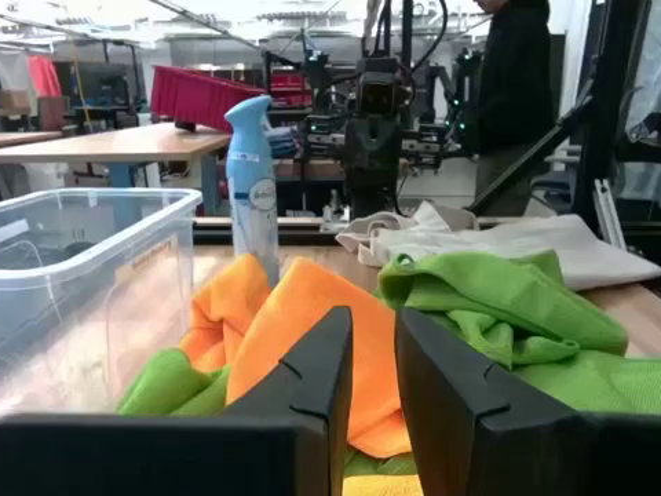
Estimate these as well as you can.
Q1. What is the direct line distance between the spot at pixel (44, 110) and the spot at pixel (395, 416)? Measure in cm.
A1. 538.3

Q2. Figure out the depth difference between the spot at pixel (130, 43) and the closer spot at pixel (395, 416)
Measure in cm.
A2. 421.8

Q3. Which would the camera see as farther away: the spot at pixel (44, 110) or the spot at pixel (28, 188)?
A3. spot at pixel (44, 110)

Q4. What is the true 3D distance from the spot at pixel (599, 325) to the spot at pixel (130, 43)? Measure in cm.
A4. 519.5

Q5. What is the Euclidean distance between the spot at pixel (336, 387) and the spot at pixel (28, 188)? Measure in cm.
A5. 371.7

Q6. Give the depth of the spot at pixel (336, 387) relative to the camera. Measure in cm.
A6. 6.7

Q7. How far back from the lens is the spot at pixel (599, 325)? Measure in cm.
A7. 39.2

Q8. Say the depth of the spot at pixel (350, 467). Measure in cm.
A8. 29.4

